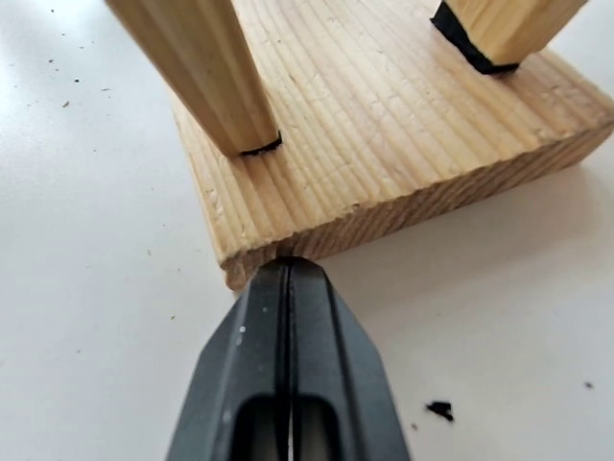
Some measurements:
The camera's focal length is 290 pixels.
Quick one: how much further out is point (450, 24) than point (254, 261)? 2.2 centimeters
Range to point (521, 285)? 9.4 centimeters
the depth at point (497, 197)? 11.1 centimeters
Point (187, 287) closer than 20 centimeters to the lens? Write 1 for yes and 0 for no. 1
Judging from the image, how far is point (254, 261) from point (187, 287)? 2.6 centimeters
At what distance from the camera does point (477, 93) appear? 10.1 centimeters
